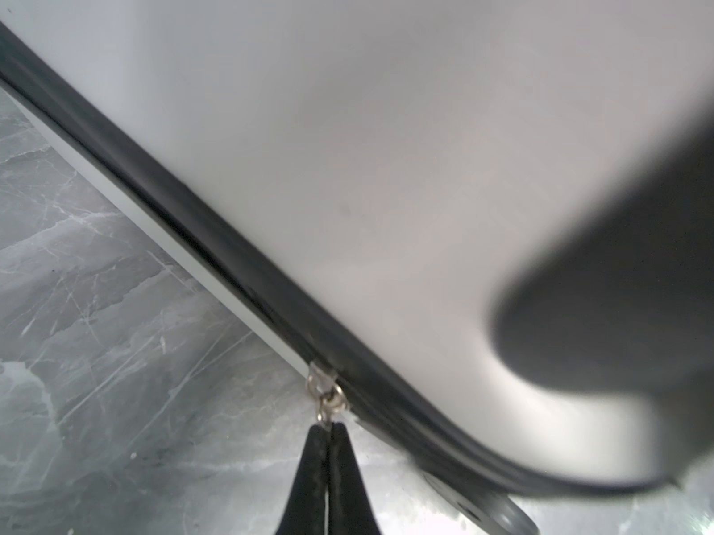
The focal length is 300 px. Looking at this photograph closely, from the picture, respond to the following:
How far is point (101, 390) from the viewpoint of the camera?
17.1 centimetres

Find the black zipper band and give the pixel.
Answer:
(197, 250)

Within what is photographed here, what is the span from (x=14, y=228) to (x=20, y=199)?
25 millimetres

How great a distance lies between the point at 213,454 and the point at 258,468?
0.03 metres

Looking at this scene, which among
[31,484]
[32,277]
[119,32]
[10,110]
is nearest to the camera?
[119,32]

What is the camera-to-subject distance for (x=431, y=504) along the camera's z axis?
7.23 inches

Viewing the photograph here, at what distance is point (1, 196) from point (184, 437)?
0.23m

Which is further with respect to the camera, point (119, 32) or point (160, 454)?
point (160, 454)

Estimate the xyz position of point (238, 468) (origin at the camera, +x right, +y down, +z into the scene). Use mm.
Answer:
(-71, 112, 170)

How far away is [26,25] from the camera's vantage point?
6.4cm

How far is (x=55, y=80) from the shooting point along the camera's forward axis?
6.9 cm

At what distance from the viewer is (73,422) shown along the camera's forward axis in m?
0.16

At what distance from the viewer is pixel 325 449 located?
3.13 inches

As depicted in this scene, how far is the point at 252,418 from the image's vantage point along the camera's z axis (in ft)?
0.60

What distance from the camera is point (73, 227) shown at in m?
0.21

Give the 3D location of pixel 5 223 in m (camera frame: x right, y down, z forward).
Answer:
(-0.263, -0.031, 0.200)

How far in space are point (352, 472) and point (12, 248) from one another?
0.928 ft

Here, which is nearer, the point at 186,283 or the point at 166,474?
the point at 166,474
